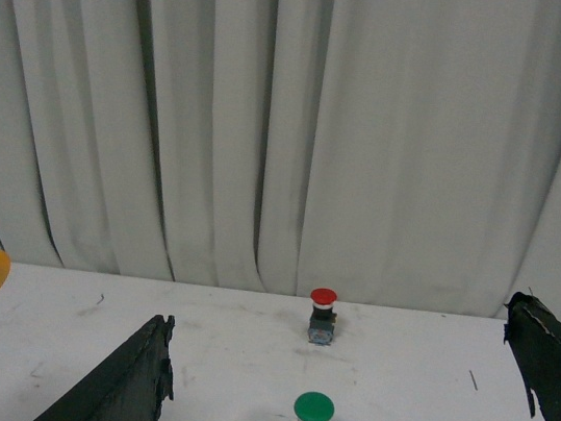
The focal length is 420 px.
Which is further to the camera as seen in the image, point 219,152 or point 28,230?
point 28,230

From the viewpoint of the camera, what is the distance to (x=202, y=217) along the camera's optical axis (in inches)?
27.16

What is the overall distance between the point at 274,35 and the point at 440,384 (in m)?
0.515

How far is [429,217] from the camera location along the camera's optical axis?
0.613 m

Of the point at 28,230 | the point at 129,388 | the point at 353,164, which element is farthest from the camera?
the point at 28,230

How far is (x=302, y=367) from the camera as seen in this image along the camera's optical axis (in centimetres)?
54.8

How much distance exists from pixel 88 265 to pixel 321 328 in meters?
0.472

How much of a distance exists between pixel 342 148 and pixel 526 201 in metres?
0.274

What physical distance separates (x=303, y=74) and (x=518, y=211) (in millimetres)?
366

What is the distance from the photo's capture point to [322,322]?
584 mm

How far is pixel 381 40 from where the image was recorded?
1.781ft

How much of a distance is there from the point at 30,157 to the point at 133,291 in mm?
287

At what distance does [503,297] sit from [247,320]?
16.10 inches

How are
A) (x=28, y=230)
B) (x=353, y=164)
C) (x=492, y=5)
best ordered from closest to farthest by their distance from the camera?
(x=492, y=5), (x=353, y=164), (x=28, y=230)

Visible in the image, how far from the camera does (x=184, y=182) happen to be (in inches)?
26.30

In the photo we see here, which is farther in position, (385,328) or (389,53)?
(385,328)

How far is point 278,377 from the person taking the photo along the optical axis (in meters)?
0.527

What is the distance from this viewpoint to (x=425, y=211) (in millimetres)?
611

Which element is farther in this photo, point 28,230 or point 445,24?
point 28,230

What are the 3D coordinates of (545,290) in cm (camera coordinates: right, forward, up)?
(40.8, 61.9, -12.2)

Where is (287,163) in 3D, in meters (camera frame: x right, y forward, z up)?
(0.011, 0.616, 0.070)

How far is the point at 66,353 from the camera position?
0.568m

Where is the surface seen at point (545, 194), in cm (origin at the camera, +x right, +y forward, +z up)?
(37.3, 57.2, 2.3)
